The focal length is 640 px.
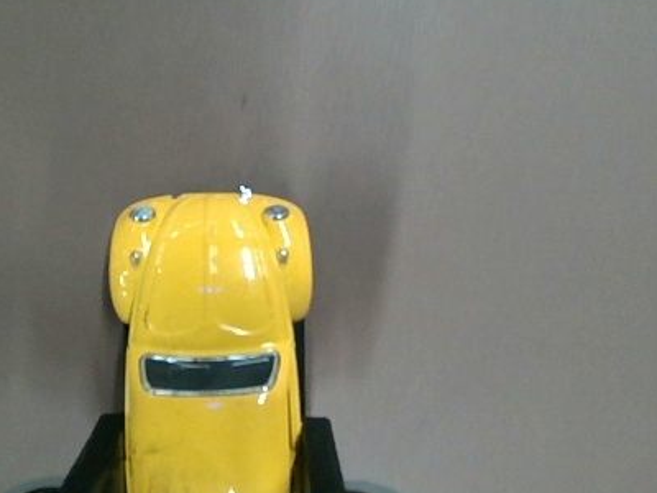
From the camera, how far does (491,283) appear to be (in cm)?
17.1

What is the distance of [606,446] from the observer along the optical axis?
0.18m

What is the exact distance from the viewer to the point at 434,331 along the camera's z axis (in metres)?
0.17

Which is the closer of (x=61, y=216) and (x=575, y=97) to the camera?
(x=61, y=216)

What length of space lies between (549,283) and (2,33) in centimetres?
15.2

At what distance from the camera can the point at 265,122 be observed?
0.514 ft

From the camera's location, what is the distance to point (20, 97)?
14.6 centimetres

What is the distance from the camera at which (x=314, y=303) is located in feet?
0.54

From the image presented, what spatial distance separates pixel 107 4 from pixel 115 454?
105mm

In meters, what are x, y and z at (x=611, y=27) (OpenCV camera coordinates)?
(0.073, -0.057, 0.170)

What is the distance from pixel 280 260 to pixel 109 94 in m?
0.06

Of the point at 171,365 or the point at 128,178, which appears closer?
the point at 171,365

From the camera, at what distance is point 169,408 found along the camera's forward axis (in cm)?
12.6

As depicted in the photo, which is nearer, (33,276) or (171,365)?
(171,365)

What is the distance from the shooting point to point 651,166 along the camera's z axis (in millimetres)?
176

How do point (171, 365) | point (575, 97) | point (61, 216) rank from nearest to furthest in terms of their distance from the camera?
point (171, 365)
point (61, 216)
point (575, 97)

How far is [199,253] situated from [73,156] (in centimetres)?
4.7

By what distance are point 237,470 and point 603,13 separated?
144 millimetres

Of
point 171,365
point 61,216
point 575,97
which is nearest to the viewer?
point 171,365

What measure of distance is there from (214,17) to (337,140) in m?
0.04

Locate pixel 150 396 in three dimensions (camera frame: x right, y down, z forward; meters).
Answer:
(-0.036, 0.030, 0.127)

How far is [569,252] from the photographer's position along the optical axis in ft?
0.57

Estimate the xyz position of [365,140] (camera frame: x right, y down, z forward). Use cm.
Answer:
(0.9, -2.7, 16.2)
